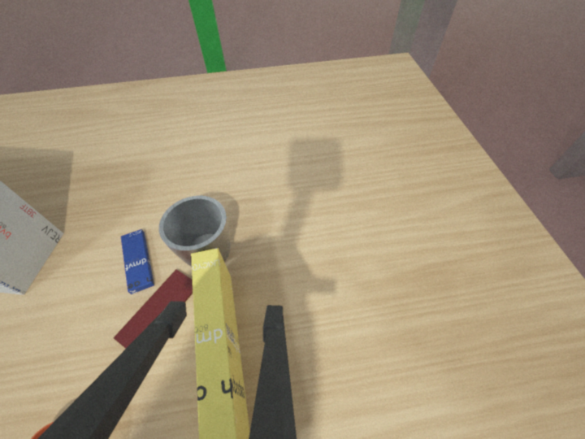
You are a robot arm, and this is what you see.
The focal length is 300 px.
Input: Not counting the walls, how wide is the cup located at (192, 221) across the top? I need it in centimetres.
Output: 5.6
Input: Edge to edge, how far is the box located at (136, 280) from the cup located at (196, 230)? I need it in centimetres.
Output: 3.5
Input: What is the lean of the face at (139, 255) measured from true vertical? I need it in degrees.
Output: 90
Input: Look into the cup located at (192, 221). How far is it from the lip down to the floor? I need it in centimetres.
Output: 5.6
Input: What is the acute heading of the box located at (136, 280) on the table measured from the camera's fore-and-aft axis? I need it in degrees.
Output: 22
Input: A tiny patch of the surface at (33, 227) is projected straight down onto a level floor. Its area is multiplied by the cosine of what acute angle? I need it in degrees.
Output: 90
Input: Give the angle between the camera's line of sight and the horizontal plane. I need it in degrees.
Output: 55
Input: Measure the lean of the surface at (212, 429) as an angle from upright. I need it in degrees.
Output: 90
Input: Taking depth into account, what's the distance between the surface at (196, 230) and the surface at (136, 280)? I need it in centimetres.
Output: 7.8
